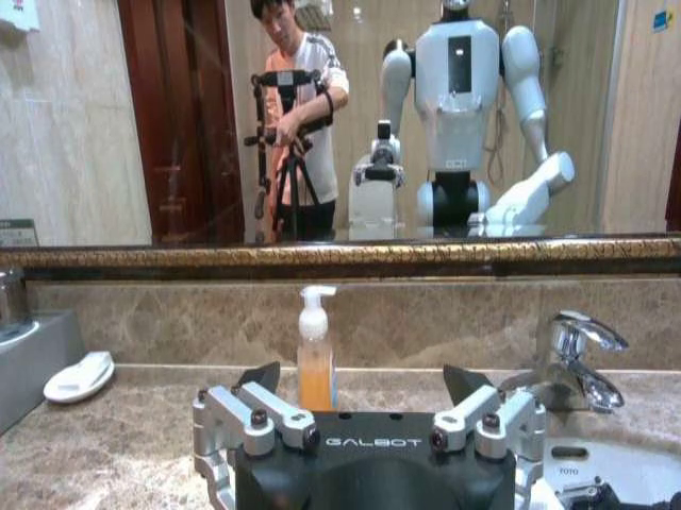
the spot at pixel column 64, row 149 range from camera ... 35.7 in
spatial distance the spot at pixel column 352, row 60 to the spot at pixel column 59, row 271 ... 98.2 in
which nearer the spot at pixel column 582, row 103 or the spot at pixel column 508, row 64 ... The spot at pixel column 508, row 64
depth to the spot at pixel column 657, row 411 ... 19.0 in
range to the spot at pixel column 352, row 60 ... 107.7 in
camera range to the spot at pixel column 59, row 271 ... 24.8 in
